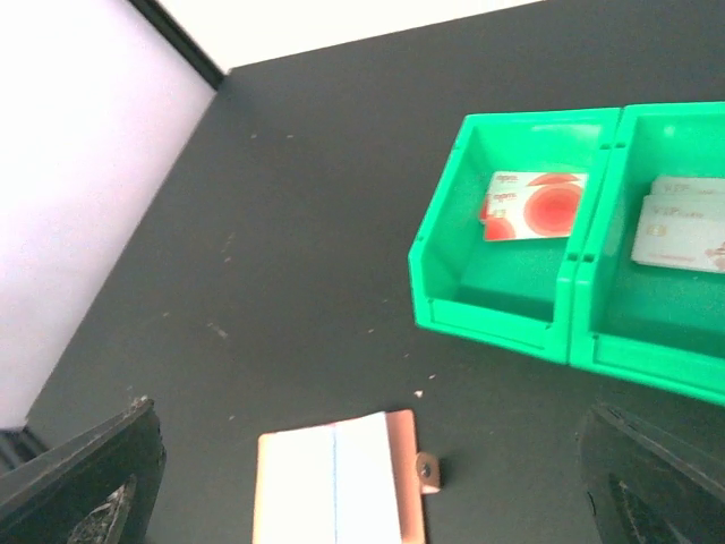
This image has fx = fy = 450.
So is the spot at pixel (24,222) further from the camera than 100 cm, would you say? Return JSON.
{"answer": false}
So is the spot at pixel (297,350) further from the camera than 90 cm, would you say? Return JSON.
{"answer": false}
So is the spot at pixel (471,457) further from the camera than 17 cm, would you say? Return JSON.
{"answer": true}
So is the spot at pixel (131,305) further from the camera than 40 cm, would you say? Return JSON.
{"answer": true}
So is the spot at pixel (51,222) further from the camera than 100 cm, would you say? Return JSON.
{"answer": false}
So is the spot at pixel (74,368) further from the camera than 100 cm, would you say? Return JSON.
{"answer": false}
